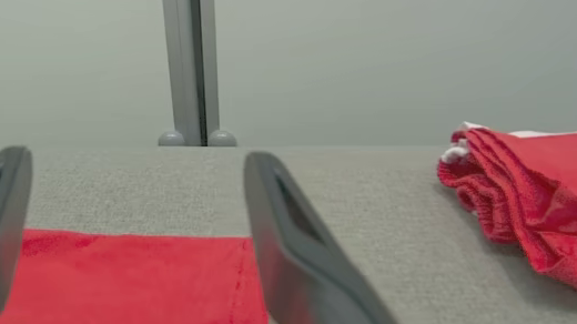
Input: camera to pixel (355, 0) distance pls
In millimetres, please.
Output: 692 millimetres.
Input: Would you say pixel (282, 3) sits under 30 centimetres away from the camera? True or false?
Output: False.
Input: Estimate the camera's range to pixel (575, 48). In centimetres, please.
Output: 73.1 centimetres.
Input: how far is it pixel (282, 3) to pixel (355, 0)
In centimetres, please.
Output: 8.6 centimetres.
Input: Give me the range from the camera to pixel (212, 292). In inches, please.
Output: 10.9 inches.
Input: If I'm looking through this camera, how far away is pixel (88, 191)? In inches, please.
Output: 15.1 inches.
